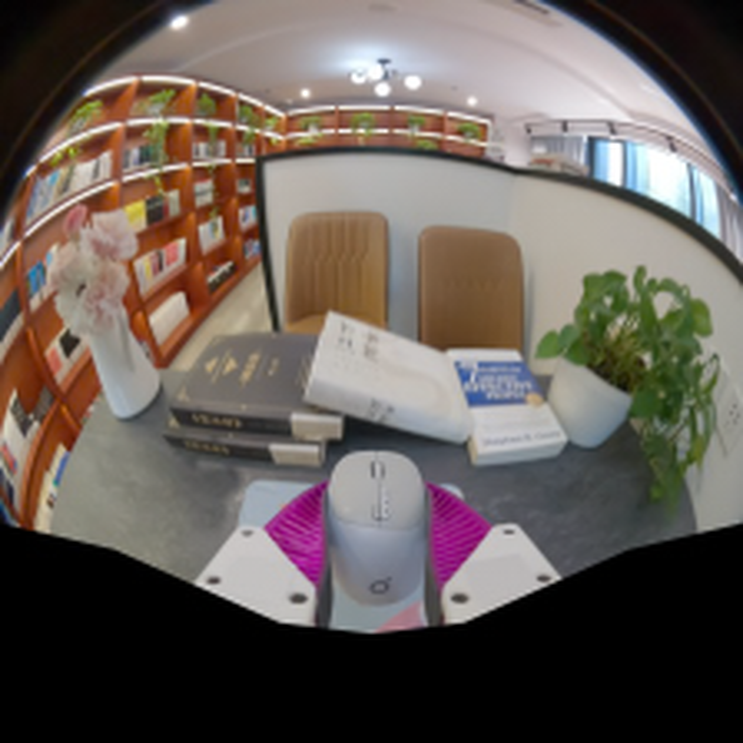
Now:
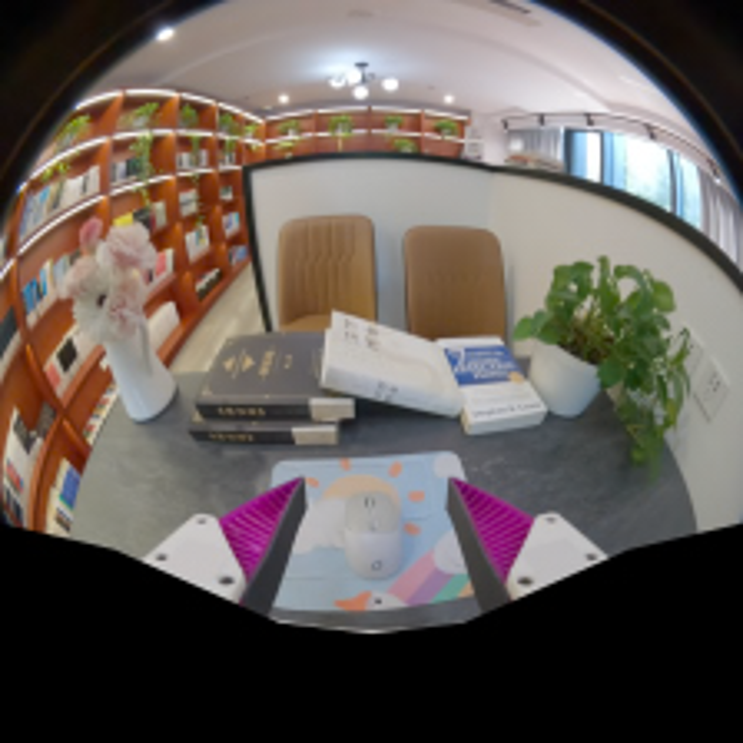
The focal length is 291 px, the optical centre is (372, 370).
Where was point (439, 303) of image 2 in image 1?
[454, 309]
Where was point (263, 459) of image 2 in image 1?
[238, 476]
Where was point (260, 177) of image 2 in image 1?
[273, 169]
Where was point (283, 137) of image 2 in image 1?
[304, 132]
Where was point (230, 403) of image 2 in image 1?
[204, 410]
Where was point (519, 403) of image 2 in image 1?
[536, 430]
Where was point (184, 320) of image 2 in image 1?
[193, 311]
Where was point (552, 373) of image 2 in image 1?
[575, 396]
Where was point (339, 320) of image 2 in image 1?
[335, 323]
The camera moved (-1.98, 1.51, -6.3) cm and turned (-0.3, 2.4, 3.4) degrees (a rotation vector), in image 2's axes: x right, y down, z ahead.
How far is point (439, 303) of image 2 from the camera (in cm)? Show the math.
Same point in image 1: (454, 309)
Lens distortion: small
Corrected for the turn = (454, 309) rotated by (0.3, -2.4, -3.4) degrees = (437, 304)
Shift in x = 437 - 439 = -2 px, too small to triangulate
Depth ≈ 98.4 cm
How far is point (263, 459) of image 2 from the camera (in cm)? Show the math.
Same point in image 1: (238, 476)
Lens distortion: too large to triangulate
Depth ≈ 37.2 cm
